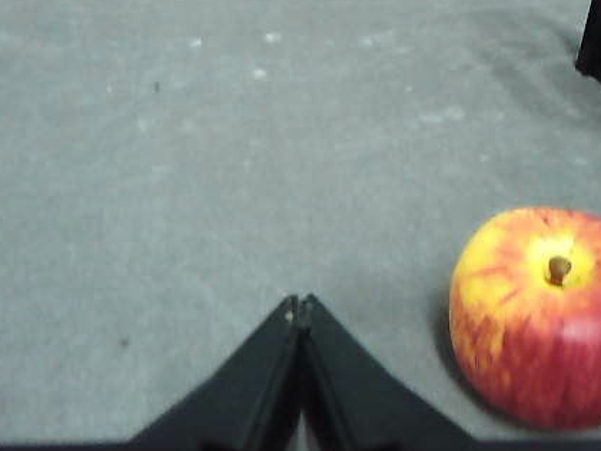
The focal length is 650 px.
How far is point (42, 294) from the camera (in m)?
0.30
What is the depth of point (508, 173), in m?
0.38
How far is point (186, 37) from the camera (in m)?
0.56
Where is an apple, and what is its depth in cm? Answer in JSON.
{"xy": [561, 299], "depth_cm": 20.6}
